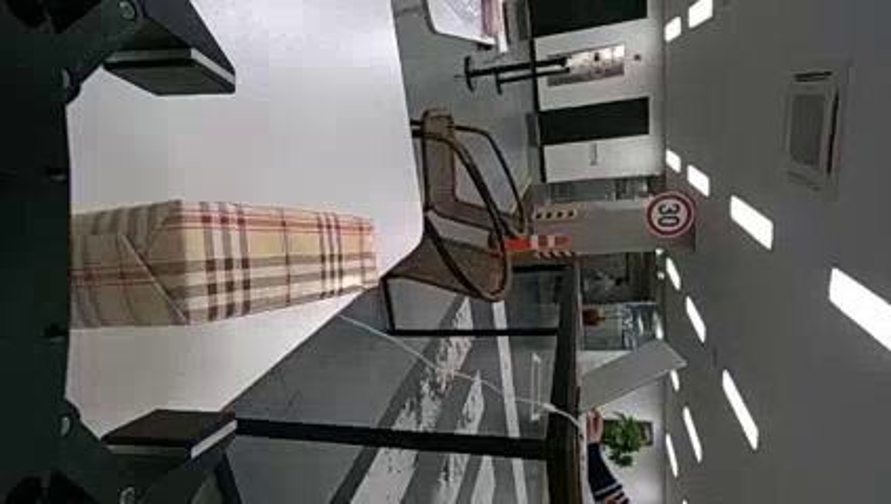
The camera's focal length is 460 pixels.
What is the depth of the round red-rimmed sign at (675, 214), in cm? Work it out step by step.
Actual size ≈ 42.8 cm
Edges: (648, 214), (694, 214)
Size in the image = 694 − 648 = 46 px
Depth = focal length × actual size / size in the image = 460 × 42.8 / 46 = 428.0 cm
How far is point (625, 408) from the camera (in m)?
10.31
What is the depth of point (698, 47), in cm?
658.6
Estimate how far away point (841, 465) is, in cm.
338.8
